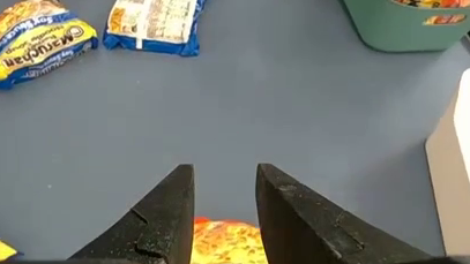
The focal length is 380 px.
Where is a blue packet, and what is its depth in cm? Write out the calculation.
Position in the image: (159, 5)
Endpoints: (111, 9), (198, 20)
Apparent size = sqrt((198 - 111)^2 + (20 - 9)^2) = 88 px
Actual size ≈ 10.3 cm
Distance from the camera = focal length * actual size / apparent size = 380 * 10.3 / 88 = 44.5 cm
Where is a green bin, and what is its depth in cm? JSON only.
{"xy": [393, 31], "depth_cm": 42.1}
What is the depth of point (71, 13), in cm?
44.5
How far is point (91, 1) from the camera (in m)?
0.51
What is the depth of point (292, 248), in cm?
7.7
